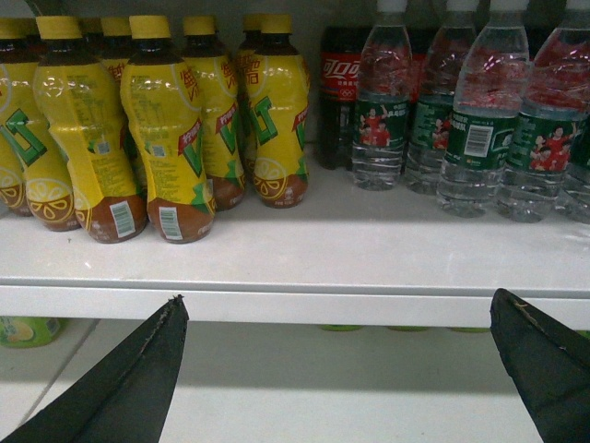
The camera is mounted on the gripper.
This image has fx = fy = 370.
How much left-right adjustment before the fingers are lined up with the green label at x=480, y=140?
About 0.174 meters to the right.
Question for the scene: gripper goes 0.5 meters ahead in its facing direction — is the green label at x=480, y=140 still beyond it? Answer yes or no.
no
